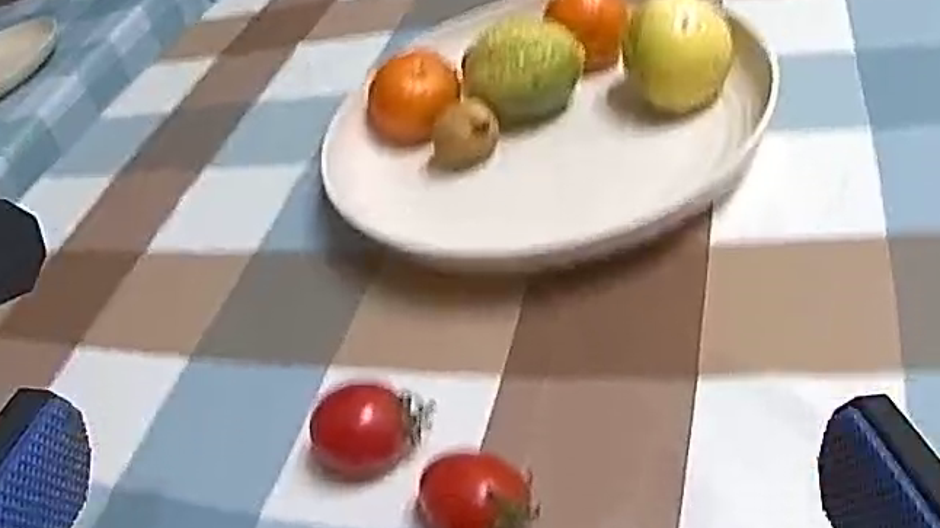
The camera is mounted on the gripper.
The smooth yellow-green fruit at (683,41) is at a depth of 36 centimeters.
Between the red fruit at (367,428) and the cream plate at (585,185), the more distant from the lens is the cream plate.
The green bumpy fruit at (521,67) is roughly 5 centimeters across.
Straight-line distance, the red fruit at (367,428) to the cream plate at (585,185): 15 centimeters.
